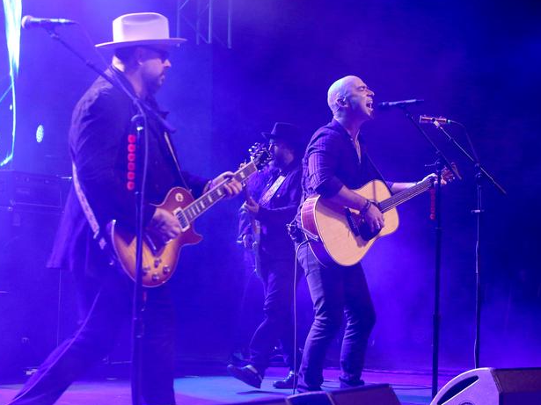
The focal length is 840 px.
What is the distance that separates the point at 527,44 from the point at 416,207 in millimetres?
2095

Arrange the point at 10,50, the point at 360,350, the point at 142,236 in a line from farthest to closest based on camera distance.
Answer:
the point at 10,50 → the point at 360,350 → the point at 142,236

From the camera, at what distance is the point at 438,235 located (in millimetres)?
5676

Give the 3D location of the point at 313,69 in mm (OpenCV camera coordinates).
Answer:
(470, -1448, 9130)

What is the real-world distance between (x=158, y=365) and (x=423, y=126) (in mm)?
5952

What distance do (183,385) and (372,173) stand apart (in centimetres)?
267

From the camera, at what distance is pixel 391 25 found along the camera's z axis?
9.05 meters

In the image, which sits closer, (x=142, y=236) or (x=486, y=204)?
(x=142, y=236)

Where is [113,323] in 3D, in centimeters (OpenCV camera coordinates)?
(-75, 58, 400)

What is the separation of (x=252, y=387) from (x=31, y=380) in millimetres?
3462

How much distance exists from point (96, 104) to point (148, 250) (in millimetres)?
751

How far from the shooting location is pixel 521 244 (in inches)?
338

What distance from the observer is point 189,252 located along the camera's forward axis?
9.19 m

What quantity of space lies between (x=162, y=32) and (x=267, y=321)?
3.22 meters

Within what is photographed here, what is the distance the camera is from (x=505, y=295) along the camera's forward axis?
8601 mm

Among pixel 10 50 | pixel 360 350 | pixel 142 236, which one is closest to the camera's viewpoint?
pixel 142 236

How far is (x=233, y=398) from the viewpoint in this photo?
21.2 ft

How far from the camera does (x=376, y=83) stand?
29.6 feet

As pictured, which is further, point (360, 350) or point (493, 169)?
point (493, 169)

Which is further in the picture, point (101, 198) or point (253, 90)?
point (253, 90)

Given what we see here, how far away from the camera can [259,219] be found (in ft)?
23.0

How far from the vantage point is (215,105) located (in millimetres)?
9228

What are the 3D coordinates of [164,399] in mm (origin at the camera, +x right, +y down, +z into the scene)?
(-511, 945, 4022)
